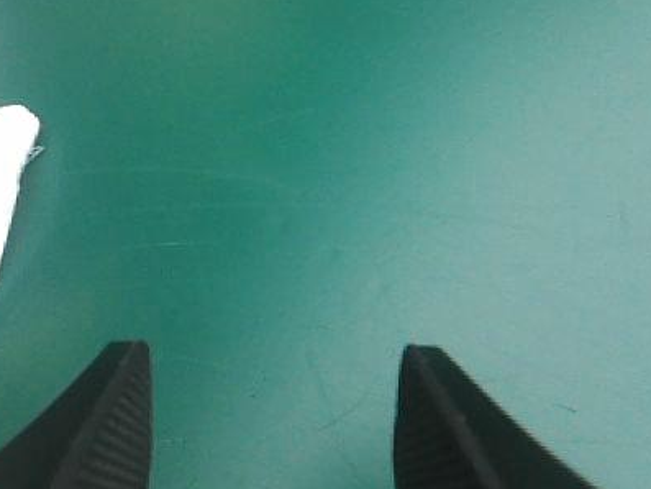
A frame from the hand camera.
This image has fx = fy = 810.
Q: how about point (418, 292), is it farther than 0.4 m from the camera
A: no
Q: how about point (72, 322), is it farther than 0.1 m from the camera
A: yes
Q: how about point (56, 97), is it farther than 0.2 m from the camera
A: yes
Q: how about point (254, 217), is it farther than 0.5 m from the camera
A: no
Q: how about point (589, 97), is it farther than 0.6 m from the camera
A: no
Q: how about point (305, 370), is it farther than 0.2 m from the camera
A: yes
